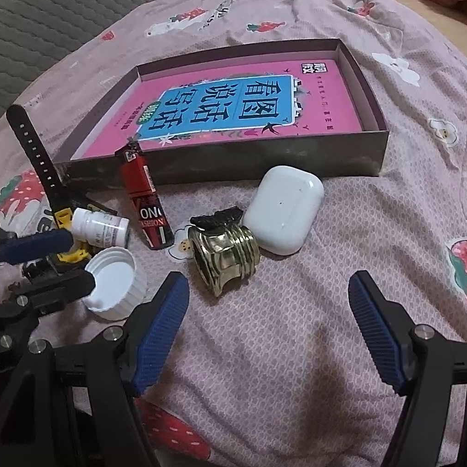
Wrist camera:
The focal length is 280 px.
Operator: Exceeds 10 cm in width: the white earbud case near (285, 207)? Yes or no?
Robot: no
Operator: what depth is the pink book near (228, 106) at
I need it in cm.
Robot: 28
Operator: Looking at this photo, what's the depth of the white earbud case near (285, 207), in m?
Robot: 0.18
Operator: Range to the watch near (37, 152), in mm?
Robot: 161
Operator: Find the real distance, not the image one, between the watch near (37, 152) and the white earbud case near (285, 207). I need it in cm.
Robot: 20
